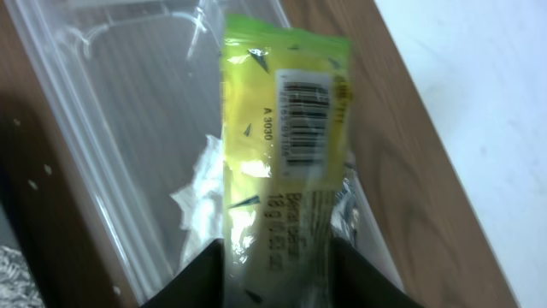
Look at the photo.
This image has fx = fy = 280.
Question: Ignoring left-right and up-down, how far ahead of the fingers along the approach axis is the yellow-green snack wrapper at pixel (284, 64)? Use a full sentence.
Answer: For the fingertips to be even with the yellow-green snack wrapper, the arm must advance 11 millimetres.

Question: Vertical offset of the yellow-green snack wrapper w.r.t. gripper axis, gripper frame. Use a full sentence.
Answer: In the end effector frame, the vertical misalignment between the approach axis and the yellow-green snack wrapper is 60 millimetres up.

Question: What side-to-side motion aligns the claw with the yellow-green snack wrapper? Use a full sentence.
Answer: Seen from the wrist camera, the yellow-green snack wrapper is offset from the fingertips by 3 millimetres right.

